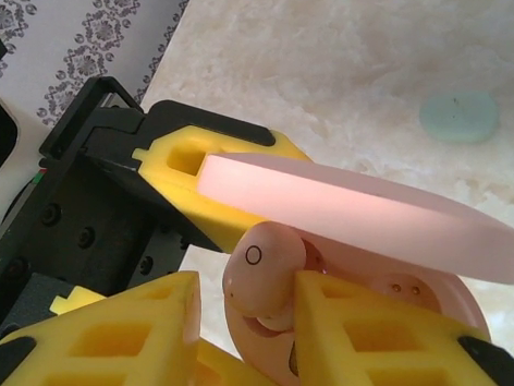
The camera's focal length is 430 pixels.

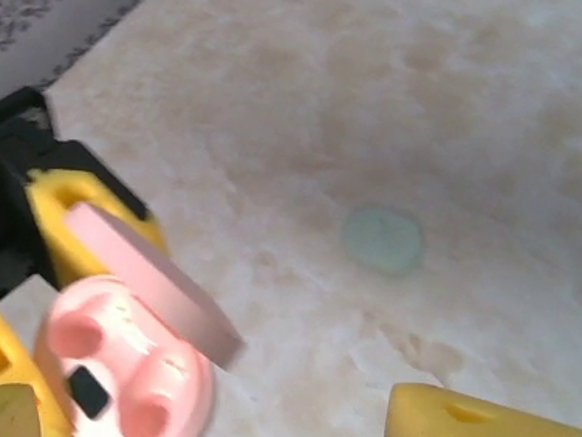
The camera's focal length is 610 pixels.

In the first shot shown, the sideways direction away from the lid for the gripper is left.
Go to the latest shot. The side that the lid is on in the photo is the left.
